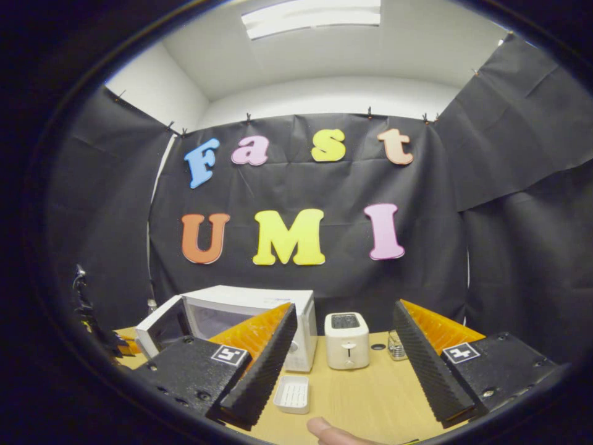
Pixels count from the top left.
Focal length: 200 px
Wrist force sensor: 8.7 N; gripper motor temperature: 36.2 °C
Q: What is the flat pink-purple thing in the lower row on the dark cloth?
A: It is the letter I.
Q: Is the white toaster at x=346, y=339 out past 60 cm from the camera? Reply YES or NO.
A: NO
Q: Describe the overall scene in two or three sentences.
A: A fisheye view shows a light wooden table with a few kitchen items on it, in front of dark cloth hung as a backdrop. Colourful letters are fixed to the cloth, and the two jaws of a gripper reach in from the lower left and lower right. A bright ceiling light is visible at the top.
Q: Less than 40 cm from the camera: is that where the spot at x=207, y=290 is? Reply YES or NO.
A: NO
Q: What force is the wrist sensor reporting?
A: The wrist sensor is reporting a force of 8.7 N.
Q: Is it the case that the spot at x=267, y=83 lies farther from the camera than the spot at x=211, y=314? Reply YES or NO.
A: YES
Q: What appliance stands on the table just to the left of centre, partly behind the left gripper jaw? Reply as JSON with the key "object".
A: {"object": "microwave oven"}
